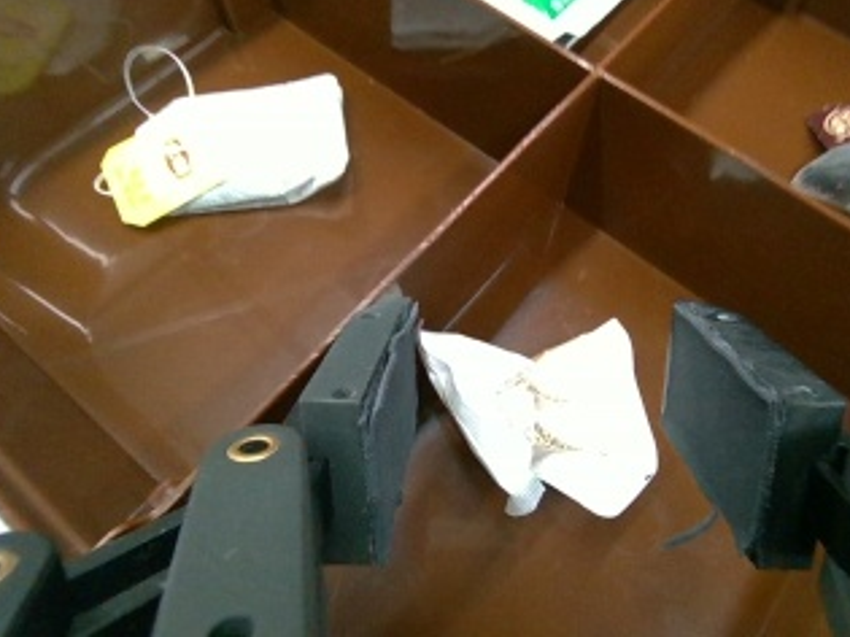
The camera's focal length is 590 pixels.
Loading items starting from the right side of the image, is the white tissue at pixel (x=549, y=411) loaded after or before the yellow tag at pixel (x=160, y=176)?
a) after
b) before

b

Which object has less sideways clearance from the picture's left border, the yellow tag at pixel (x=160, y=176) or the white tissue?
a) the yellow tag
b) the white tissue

a

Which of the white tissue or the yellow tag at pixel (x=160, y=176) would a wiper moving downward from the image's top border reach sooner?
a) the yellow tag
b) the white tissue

a

